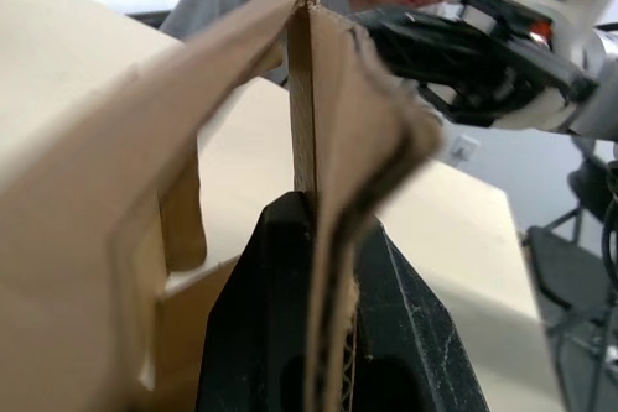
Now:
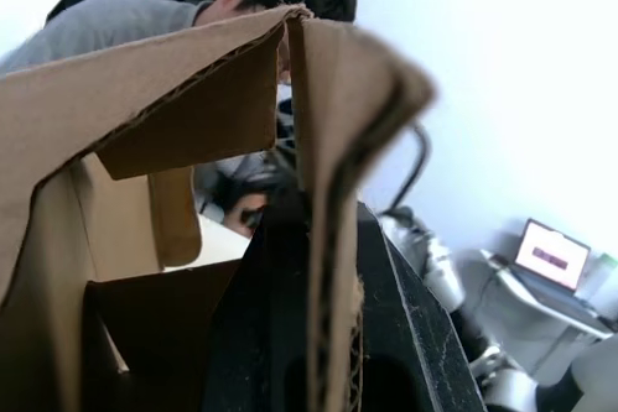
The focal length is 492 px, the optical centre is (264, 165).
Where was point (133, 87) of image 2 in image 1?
moved
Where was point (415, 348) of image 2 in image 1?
on the gripper
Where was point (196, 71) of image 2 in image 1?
on the gripper
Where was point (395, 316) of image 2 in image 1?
on the gripper
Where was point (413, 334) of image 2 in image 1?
on the gripper
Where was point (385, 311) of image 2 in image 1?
on the gripper
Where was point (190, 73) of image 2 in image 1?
on the gripper
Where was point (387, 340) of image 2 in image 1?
on the gripper
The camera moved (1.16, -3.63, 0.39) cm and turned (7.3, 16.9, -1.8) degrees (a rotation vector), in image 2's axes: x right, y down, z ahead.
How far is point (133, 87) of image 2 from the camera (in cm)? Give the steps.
In image 1: it moved, so can't triangulate
Depth ≈ 6.0 cm
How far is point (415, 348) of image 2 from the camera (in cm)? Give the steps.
In image 1: it moves with the camera, so can't triangulate
Depth ≈ 6.0 cm
